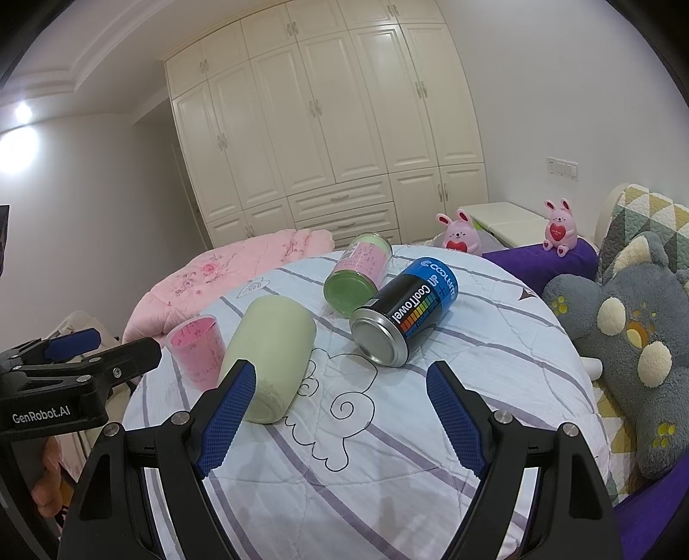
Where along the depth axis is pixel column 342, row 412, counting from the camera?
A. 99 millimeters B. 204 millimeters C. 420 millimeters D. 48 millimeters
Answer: B. 204 millimeters
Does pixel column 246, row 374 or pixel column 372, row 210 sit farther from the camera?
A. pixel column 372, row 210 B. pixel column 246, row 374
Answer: A. pixel column 372, row 210
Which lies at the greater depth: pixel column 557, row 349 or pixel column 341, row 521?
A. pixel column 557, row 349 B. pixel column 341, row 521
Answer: A. pixel column 557, row 349
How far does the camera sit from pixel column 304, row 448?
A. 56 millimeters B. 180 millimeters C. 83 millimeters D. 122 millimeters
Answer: B. 180 millimeters
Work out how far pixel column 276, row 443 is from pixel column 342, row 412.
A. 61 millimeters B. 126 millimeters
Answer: A. 61 millimeters
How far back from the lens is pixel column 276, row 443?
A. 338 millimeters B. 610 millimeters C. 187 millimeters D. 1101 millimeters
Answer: C. 187 millimeters
